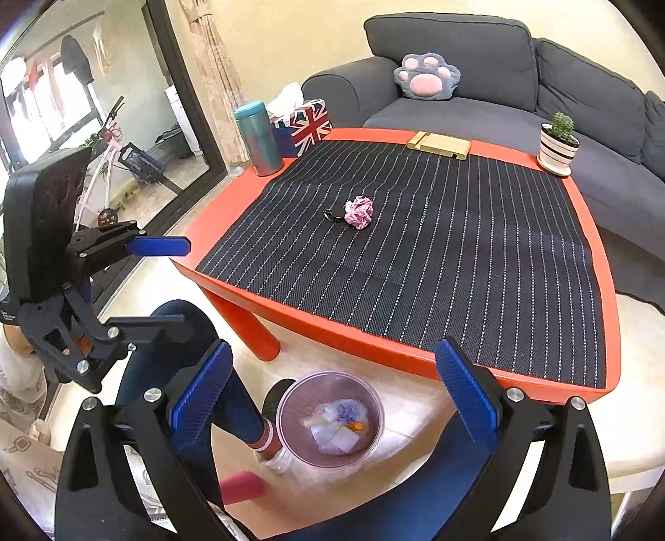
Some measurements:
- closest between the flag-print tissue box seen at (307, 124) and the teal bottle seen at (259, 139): teal bottle
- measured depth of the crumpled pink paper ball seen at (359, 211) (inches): 13.0
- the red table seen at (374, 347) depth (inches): 9.6
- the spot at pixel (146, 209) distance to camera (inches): 66.6
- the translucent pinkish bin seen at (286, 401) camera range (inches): 18.6
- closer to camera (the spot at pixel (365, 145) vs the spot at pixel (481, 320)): spot at pixel (481, 320)
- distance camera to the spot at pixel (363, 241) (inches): 13.1
